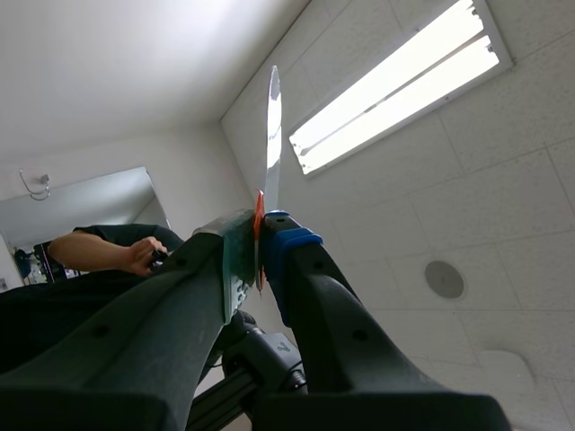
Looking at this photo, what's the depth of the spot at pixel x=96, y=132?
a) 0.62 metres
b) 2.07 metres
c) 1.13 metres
b
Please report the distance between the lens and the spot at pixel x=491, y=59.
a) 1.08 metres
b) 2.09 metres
a
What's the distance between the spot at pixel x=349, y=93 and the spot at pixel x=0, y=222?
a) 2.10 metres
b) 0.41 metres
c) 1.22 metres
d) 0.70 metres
a
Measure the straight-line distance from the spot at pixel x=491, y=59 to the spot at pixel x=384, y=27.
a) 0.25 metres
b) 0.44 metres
b
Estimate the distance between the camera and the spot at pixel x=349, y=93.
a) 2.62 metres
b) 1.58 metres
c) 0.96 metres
b
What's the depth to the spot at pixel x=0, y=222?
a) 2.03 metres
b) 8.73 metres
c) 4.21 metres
a
